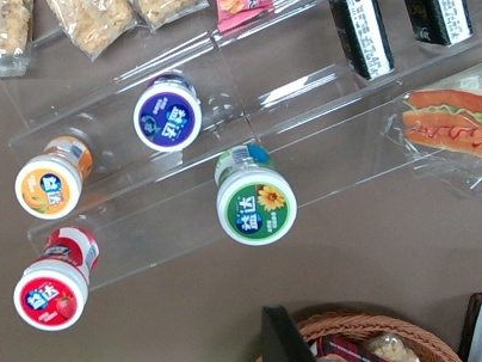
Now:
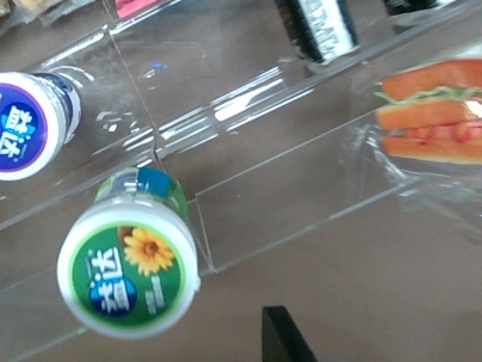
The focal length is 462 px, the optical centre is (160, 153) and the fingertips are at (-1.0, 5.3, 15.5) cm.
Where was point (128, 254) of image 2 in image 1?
[259, 200]
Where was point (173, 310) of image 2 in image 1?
[280, 230]
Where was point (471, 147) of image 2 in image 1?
[458, 142]
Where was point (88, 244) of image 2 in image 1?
[238, 193]
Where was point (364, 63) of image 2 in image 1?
[397, 82]
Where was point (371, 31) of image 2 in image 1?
[403, 48]
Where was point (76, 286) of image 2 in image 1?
[229, 215]
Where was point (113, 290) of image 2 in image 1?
[249, 219]
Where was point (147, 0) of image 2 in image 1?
[241, 19]
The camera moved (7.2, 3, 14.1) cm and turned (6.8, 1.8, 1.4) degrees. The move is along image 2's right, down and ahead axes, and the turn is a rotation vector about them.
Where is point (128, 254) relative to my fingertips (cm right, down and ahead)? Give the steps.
Same point in image 1: (259, 200)
Lens distortion: small
Corrected for the turn = (259, 200) rotated by (-6.8, -1.8, -1.4) degrees = (247, 254)
Shift in x = 247 - 128 = 119 px
Pixels from centre = 247 - 160 = 87 px
Depth = (focal length * move right - pixels from centre * move ahead) / shift = (462 * 7.2 - 87 * 14.1) / 119 = (3326.4 - 1226.7) / 119 = 2099.7 / 119 = 17.6 cm
Right of the camera = (x - centre x) * depth / focal length = (128 - 160) * 17.6 / 462 = -1.2 cm
Down from the camera = (y - centre y) * depth / focal length = (254 - 153) * 17.6 / 462 = 3.8 cm
Offset = (right, down, depth) - fingertips = (-1.2, 3.8, 17.6) - (-1.0, 5.3, 15.5) = (-0.2, -1.5, 2.1) cm
Would the fingertips close on that exact spot? no
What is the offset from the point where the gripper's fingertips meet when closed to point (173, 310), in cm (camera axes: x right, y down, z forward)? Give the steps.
Same point in image 1: (280, 230)
Lens distortion: small
Corrected for the turn = (280, 230) rotated by (-6.8, -1.8, -1.4) degrees = (270, 284)
Shift in x = 270 - 173 = 97 px
Pixels from centre = 270 - 160 = 110 px
Depth = (focal length * move right - pixels from centre * move ahead) / shift = (462 * 7.2 - 110 * 14.1) / 97 = (3326.4 - 1551) / 97 = 1775.4 / 97 = 18.3 cm
Right of the camera = (x - centre x) * depth / focal length = (173 - 160) * 18.3 / 462 = 0.5 cm
Down from the camera = (y - centre y) * depth / focal length = (310 - 153) * 18.3 / 462 = 6.2 cm
Offset = (right, down, depth) - fingertips = (0.5, 6.2, 18.3) - (-1.0, 5.3, 15.5) = (1.5, 0.9, 2.8) cm
Would the fingertips close on that exact spot? no
